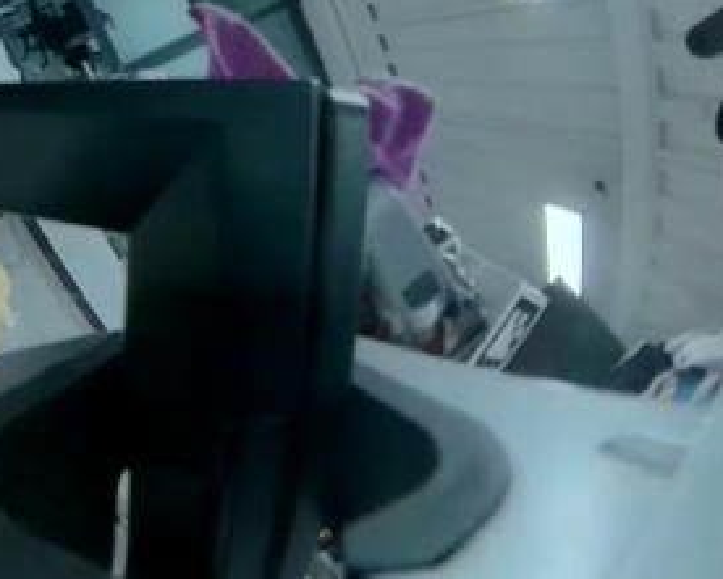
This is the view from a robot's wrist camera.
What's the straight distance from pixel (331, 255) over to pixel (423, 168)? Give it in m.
3.28 m.
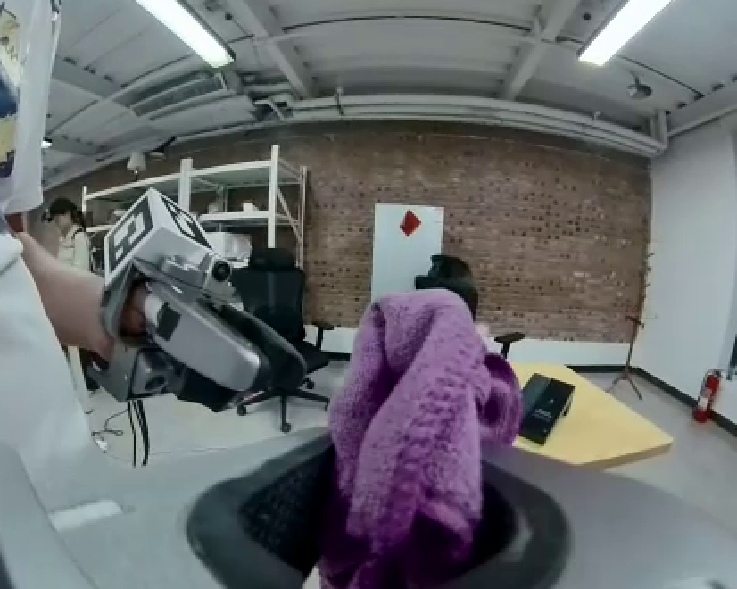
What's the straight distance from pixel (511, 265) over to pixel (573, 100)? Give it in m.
1.84 m.
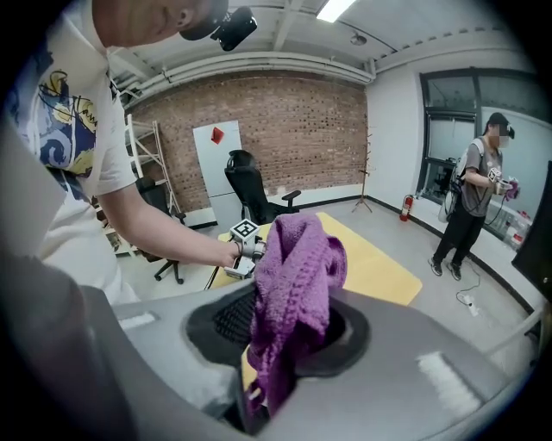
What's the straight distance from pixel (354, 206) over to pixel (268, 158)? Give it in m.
1.85 m.
